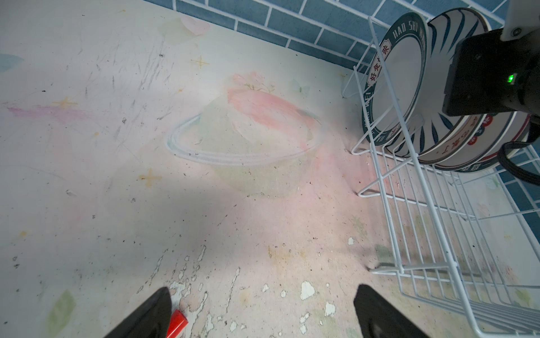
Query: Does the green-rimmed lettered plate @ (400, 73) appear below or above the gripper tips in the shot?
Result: above
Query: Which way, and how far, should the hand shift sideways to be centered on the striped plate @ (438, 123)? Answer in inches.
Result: 10.9 right
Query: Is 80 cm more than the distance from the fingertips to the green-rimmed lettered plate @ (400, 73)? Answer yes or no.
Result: yes
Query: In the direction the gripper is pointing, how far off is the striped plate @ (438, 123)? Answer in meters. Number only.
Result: 0.237
